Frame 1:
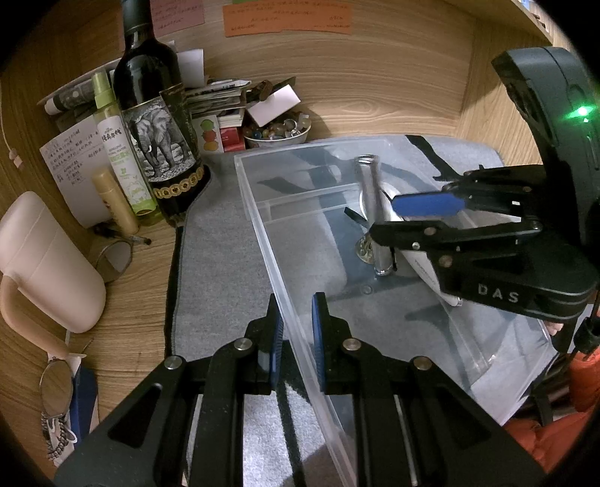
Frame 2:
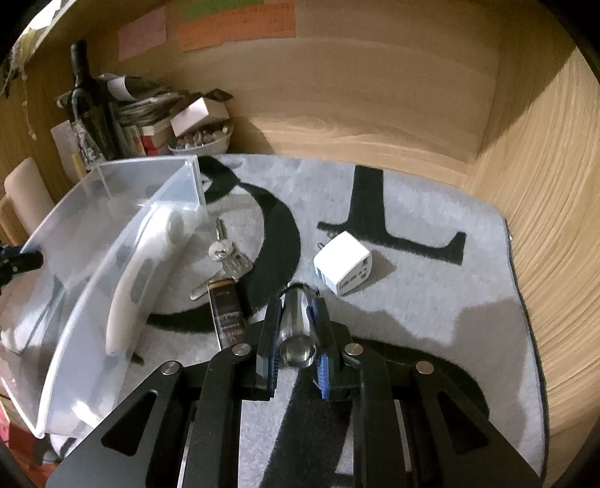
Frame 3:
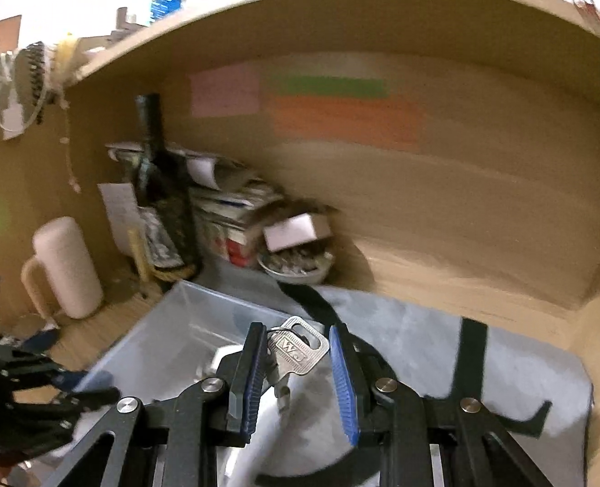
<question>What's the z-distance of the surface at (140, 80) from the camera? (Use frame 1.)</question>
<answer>Depth: 12.7 cm.</answer>
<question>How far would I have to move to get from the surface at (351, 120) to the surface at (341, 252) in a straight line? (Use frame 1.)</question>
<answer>31.6 cm</answer>
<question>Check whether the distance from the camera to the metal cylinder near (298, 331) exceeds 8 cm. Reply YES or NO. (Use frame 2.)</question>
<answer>YES</answer>
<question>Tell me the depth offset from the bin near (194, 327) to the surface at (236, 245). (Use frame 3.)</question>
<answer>The surface at (236, 245) sits 7.7 cm further back.</answer>
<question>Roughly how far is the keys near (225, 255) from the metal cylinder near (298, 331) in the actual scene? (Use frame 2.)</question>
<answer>Roughly 12.6 cm.</answer>
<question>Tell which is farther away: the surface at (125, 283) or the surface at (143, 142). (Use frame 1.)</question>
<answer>The surface at (125, 283).</answer>
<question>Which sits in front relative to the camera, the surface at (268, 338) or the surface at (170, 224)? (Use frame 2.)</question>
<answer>The closer one is the surface at (268, 338).</answer>
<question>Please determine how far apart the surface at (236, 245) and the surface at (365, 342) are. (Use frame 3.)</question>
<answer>About 21.5 cm, straight-line.</answer>
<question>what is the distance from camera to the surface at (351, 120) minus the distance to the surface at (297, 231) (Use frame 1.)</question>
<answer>The surface at (351, 120) is farther by 16.8 cm.</answer>
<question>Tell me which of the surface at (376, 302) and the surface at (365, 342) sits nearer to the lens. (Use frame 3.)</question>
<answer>The surface at (365, 342) is closer to the camera.</answer>
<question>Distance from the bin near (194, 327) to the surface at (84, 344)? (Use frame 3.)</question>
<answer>roughly 19.2 cm</answer>
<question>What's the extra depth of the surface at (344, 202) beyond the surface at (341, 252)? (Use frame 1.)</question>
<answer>By about 4.3 cm.</answer>
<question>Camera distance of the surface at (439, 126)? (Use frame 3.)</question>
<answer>That's 29.3 cm.</answer>
